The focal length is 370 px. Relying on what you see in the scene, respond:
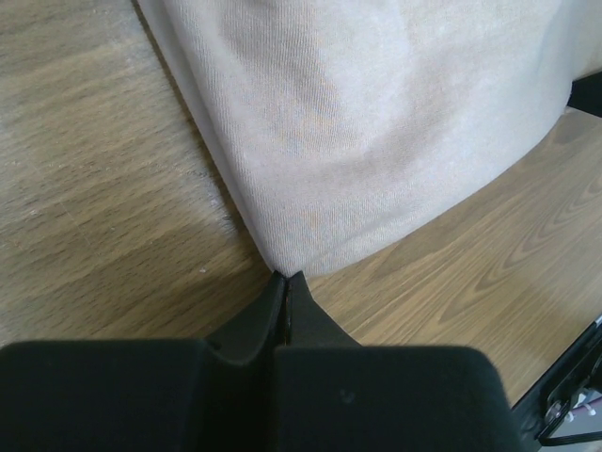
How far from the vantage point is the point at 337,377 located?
0.103 ft

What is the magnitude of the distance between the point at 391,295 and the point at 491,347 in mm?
142

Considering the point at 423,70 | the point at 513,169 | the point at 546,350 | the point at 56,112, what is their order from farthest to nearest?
the point at 546,350, the point at 513,169, the point at 423,70, the point at 56,112

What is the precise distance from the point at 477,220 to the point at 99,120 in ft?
0.65

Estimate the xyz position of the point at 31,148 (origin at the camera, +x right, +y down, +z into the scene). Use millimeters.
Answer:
(-72, -22, 96)

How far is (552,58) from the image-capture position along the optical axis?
185 millimetres

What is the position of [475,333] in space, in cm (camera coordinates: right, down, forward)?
(12.2, 7.3, 26.0)

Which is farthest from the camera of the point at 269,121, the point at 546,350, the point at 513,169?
the point at 546,350

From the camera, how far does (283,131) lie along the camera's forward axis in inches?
4.83

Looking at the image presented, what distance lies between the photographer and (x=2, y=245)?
9.9 centimetres

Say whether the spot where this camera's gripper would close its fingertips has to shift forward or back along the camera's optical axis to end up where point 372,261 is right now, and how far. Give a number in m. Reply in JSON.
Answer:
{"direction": "forward", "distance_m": 0.030}

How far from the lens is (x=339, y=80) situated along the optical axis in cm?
12.4

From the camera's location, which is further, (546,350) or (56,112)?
(546,350)

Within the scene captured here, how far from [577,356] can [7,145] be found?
505mm

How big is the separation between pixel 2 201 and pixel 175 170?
1.79 inches

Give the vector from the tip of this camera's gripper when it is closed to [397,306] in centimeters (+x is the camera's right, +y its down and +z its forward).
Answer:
(5.8, 2.3, 5.2)

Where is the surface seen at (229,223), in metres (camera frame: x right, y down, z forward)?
(-0.027, -0.002, 0.133)

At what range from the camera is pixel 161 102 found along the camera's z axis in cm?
10.9

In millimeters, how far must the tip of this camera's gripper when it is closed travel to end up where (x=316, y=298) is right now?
25

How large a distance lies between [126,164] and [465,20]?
0.14m

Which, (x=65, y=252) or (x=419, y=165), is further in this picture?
(x=419, y=165)

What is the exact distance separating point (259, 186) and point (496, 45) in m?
0.12

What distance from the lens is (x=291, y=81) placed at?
118 millimetres

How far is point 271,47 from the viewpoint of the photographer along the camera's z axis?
111 millimetres

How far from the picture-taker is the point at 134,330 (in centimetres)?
12.7

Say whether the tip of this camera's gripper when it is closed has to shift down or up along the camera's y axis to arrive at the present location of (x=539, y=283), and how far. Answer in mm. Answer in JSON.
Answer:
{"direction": "down", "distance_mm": 24}

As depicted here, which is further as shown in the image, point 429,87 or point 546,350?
point 546,350
